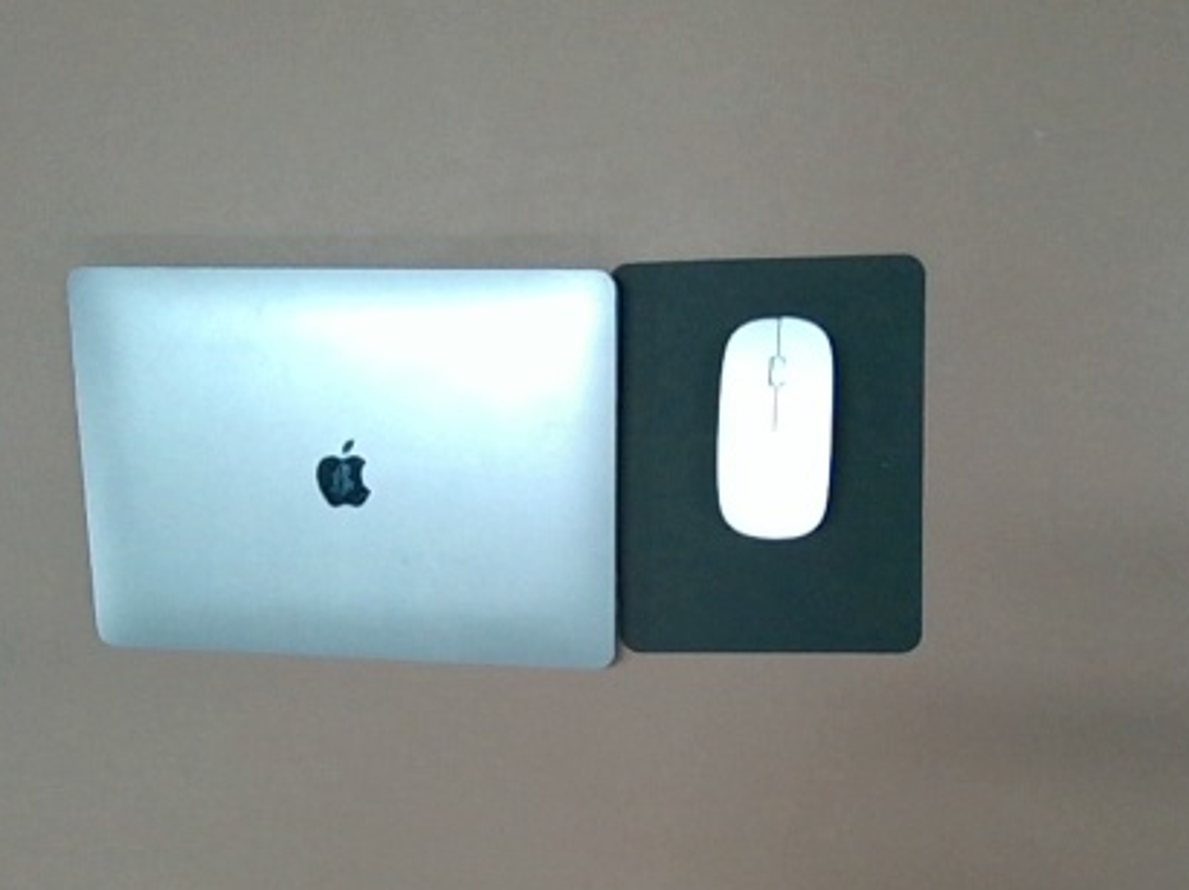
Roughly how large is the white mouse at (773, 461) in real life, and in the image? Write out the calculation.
Actual size ≈ 11.1 cm
Opposite edges: (770, 538), (779, 321)
Size in pixels = sqrt((779 - 770)^2 + (538 - 321)^2) = 217 px
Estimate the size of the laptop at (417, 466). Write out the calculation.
Actual size ≈ 30.2 cm
Opposite edges: (86, 464), (614, 468)
Size in pixels = sqrt((614 - 86)^2 + (468 - 464)^2) = 528 px
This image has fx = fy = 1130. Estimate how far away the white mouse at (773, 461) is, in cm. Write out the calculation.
Depth = focal length * actual size / size in pixels = 1130 * 11.1 / 217 = 57.8 cm
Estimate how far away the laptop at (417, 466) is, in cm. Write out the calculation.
Depth = focal length * actual size / size in pixels = 1130 * 30.2 / 528 = 64.6 cm
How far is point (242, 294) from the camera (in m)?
0.599
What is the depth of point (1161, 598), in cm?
59.3
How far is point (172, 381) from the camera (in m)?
0.613
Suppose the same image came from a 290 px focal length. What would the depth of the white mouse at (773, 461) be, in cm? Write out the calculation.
Depth = focal length * actual size / size in pixels = 290 * 11.1 / 217 = 14.8 cm
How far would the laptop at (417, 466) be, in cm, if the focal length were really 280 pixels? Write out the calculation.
Depth = focal length * actual size / size in pixels = 280 * 30.2 / 528 = 16.0 cm
